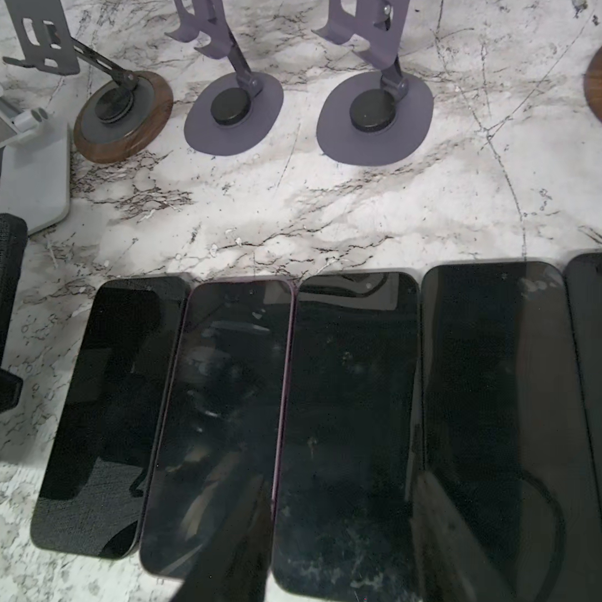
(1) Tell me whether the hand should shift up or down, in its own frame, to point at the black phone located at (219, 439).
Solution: down
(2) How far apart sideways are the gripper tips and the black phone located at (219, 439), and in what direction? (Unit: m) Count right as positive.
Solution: -0.062
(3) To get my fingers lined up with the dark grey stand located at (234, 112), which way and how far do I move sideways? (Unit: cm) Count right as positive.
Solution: -7.8
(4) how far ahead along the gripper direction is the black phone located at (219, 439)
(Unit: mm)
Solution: 82
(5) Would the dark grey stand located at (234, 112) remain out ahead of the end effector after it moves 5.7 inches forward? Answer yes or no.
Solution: yes
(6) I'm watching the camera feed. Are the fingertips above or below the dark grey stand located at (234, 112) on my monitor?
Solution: below
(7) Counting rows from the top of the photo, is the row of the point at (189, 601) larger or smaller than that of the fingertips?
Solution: larger
